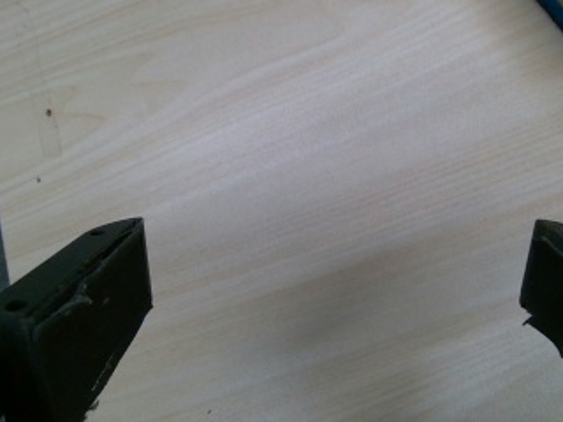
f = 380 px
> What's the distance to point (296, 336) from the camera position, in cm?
The camera is 14.7cm from point (296, 336).
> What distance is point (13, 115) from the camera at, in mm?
It's 190mm away.
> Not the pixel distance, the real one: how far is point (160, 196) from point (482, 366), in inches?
Around 5.6in.
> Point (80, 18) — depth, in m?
That's 0.193m.
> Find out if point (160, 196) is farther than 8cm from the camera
yes
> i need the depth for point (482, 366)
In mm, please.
Close to 132mm.
